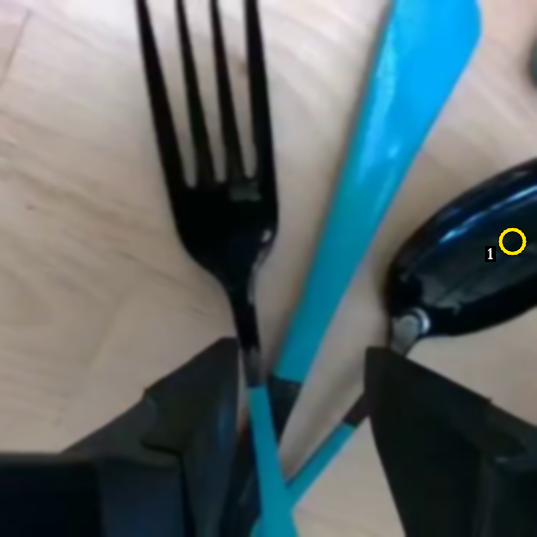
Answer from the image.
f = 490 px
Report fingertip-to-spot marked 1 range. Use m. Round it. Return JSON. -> {"estimate_m": 0.05}
